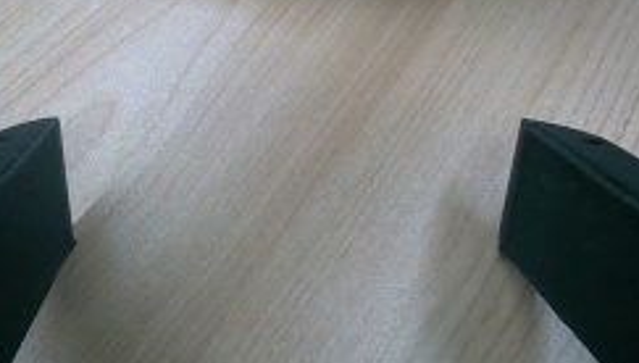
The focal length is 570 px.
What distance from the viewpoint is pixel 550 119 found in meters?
0.122

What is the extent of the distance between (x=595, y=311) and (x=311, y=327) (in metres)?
0.043

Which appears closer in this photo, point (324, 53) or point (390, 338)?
point (390, 338)

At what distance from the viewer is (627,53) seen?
132 mm

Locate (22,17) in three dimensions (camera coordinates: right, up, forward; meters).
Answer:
(-0.065, 0.036, 0.116)

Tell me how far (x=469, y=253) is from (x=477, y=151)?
0.021m

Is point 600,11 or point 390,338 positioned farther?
point 600,11

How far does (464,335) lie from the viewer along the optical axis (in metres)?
0.103

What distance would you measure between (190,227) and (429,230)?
0.044 m

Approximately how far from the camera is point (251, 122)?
113 millimetres

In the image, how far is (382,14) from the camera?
128 millimetres

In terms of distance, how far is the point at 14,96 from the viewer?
0.109 metres

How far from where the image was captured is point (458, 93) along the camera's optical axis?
0.401 feet

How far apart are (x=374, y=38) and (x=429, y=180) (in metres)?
0.034

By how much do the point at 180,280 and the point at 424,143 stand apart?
0.054 meters

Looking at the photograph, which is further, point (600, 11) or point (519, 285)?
point (600, 11)

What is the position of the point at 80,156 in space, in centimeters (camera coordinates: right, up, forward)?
(-4.7, 0.5, 10.6)

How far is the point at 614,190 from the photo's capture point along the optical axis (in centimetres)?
7.2

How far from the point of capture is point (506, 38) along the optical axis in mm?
129

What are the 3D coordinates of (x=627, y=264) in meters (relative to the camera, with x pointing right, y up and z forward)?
(0.035, -0.009, 0.071)

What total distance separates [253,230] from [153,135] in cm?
2.8
